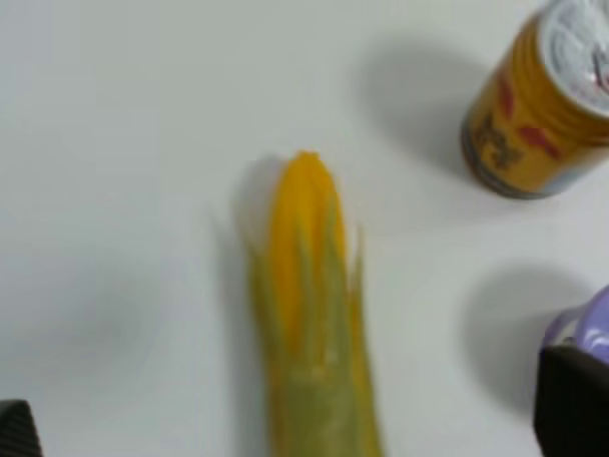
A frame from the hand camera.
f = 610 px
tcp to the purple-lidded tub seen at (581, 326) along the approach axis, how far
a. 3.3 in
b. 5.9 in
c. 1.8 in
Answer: a
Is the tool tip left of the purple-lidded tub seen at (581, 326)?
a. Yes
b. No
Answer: a
